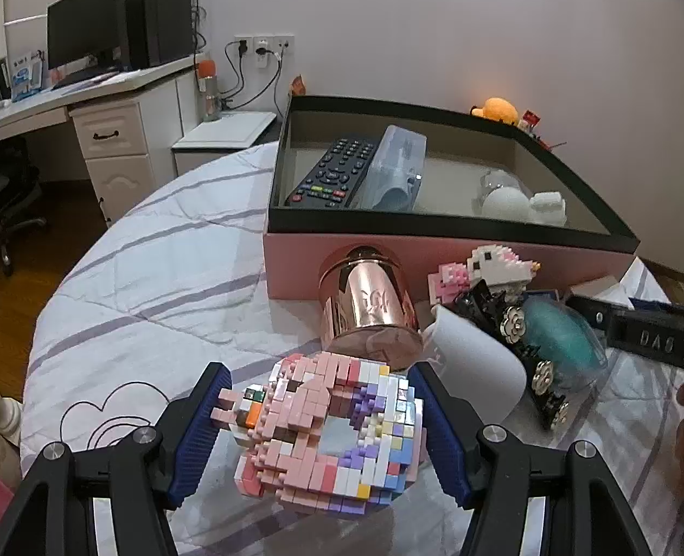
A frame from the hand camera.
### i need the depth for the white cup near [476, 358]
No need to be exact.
12 cm

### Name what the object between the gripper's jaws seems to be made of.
Small plastic bricks

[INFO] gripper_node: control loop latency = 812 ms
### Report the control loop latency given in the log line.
The control loop latency is 812 ms.

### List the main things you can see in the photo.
There is a toy made of small bricks, a shiny rose-gold container, a white cup, an open box holding a remote, and a desk with a monitor behind.

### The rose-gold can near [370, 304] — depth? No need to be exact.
14 cm

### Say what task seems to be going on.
A gripper seems to be picking up or holding a colorful toy made of small bricks above a table.

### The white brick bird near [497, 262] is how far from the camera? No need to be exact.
15 cm

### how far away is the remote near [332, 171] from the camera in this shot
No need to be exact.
27 cm

